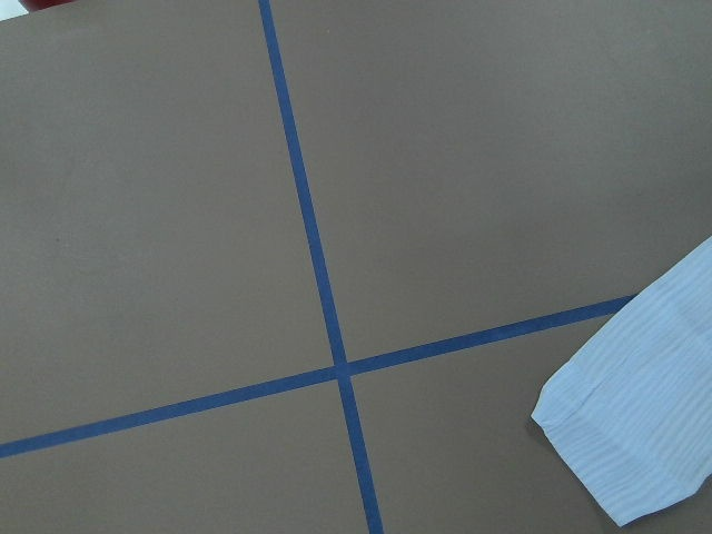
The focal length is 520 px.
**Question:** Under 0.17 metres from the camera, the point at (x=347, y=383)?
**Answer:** no

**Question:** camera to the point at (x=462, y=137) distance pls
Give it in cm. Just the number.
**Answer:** 43.1

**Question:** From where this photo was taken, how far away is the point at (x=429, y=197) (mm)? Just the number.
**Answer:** 419

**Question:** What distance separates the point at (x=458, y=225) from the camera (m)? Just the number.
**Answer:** 0.412

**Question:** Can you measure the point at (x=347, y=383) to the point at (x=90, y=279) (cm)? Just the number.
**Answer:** 22.6

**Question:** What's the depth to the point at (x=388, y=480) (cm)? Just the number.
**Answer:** 36.8

